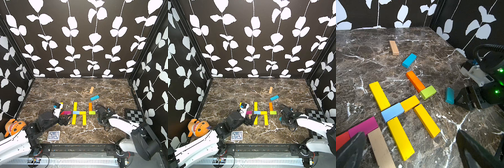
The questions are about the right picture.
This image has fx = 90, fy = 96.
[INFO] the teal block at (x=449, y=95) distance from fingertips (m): 0.31
